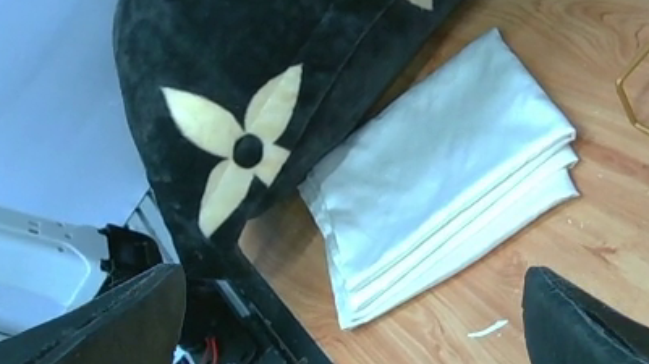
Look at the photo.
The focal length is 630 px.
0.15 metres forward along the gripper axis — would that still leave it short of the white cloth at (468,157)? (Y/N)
Y
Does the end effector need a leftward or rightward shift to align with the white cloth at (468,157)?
right
